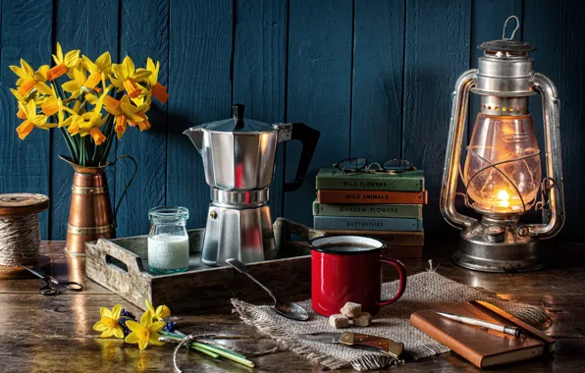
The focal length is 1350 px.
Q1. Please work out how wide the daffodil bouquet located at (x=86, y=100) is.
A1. about 0.19 metres

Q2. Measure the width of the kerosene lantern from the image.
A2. about 0.15 metres

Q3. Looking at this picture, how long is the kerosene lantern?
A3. about 0.32 metres

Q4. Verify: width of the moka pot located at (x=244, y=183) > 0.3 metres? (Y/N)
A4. N

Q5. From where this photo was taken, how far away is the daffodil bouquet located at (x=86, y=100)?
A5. about 1.71 metres

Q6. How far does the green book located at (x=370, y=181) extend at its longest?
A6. about 0.14 metres

